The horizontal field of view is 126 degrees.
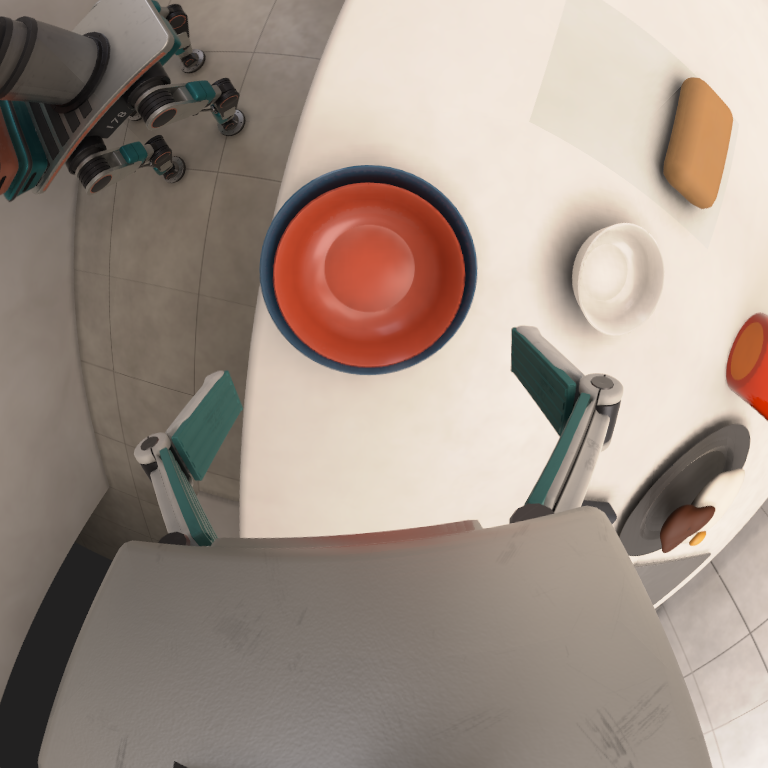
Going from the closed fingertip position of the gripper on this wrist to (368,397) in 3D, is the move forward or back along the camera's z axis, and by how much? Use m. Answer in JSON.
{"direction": "forward", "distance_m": 0.189}

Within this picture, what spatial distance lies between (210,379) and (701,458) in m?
0.734

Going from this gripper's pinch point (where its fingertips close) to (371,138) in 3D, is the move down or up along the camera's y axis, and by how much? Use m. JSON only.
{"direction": "up", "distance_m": 0.195}

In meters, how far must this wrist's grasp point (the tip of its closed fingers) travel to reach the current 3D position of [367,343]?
0.127

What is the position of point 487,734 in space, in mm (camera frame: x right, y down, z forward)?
(11, 39, 23)

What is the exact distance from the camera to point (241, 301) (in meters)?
1.156

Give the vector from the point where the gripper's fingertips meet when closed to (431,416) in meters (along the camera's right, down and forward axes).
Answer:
(0.059, 0.043, 0.203)

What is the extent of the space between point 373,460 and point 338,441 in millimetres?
49

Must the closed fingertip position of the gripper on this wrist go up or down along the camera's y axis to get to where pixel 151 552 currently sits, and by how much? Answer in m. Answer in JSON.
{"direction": "down", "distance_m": 0.040}

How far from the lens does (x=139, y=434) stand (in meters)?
1.446

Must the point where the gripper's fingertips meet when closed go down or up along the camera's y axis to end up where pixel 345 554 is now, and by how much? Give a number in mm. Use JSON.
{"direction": "down", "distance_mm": 34}

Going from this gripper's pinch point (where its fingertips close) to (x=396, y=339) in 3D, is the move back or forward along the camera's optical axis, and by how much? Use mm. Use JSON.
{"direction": "forward", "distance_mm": 122}

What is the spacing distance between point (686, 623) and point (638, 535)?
102.0 cm

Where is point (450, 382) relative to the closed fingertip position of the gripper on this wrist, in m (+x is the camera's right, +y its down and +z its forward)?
(0.076, 0.006, 0.183)

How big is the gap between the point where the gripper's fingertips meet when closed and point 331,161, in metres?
0.196

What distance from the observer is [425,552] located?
1.91 inches

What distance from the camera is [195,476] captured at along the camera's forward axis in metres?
0.130

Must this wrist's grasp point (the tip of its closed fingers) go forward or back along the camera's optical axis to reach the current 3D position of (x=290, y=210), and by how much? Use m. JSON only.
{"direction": "forward", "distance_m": 0.050}

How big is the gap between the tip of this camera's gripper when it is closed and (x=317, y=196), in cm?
15.0

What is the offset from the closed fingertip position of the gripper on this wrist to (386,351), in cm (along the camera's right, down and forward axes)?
(1.0, -1.9, 11.6)
